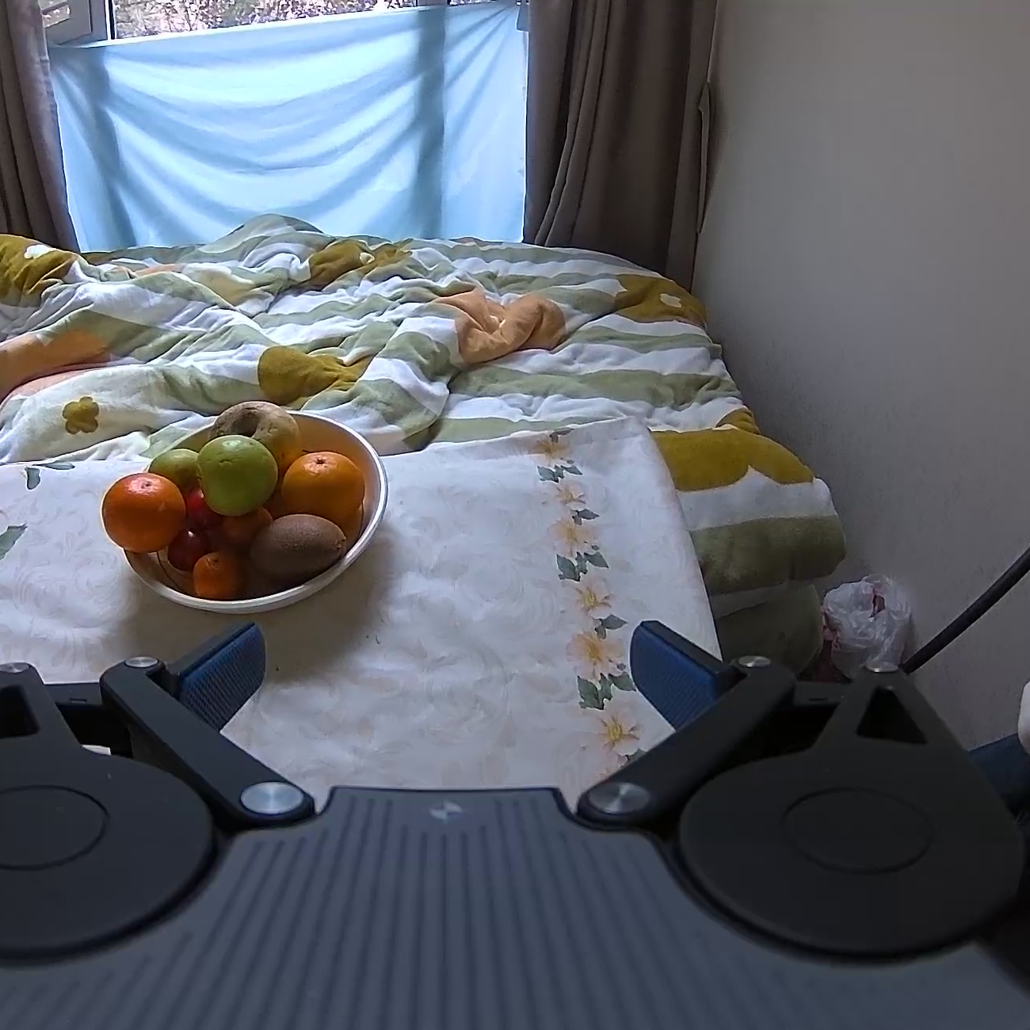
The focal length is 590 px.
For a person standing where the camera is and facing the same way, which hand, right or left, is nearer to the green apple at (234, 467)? Left
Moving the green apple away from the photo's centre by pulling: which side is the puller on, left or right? Left
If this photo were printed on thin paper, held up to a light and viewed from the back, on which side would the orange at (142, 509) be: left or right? Right
